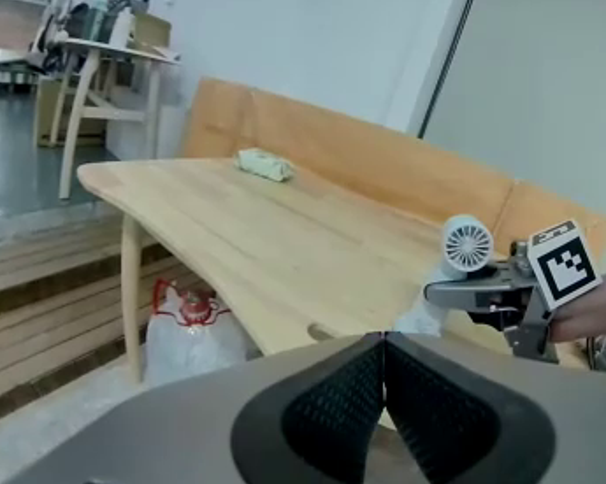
From the camera, how far is the spot at column 341, row 260?

approx. 49.8 cm

In the actual world, the fan at column 466, row 244 is how far from the spot at column 432, row 309?

approx. 9.3 cm

How far is the spot at column 155, row 293 away from the spot at column 341, row 260?

approx. 44.9 cm

What's the range from the camera to the fan at column 466, row 244?

approx. 25.5 cm

